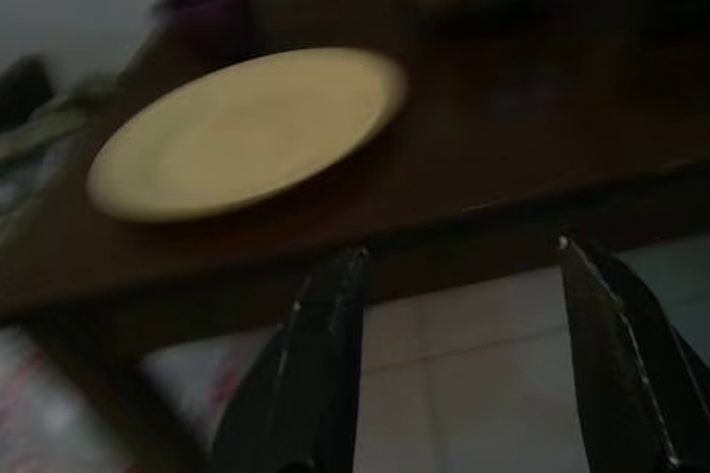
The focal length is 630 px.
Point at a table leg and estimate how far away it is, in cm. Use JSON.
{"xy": [133, 410], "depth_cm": 44.1}
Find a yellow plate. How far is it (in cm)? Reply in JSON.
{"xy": [267, 122], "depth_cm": 48.3}
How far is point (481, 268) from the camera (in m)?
0.347
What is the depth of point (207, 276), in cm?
35.2
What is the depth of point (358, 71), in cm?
49.3
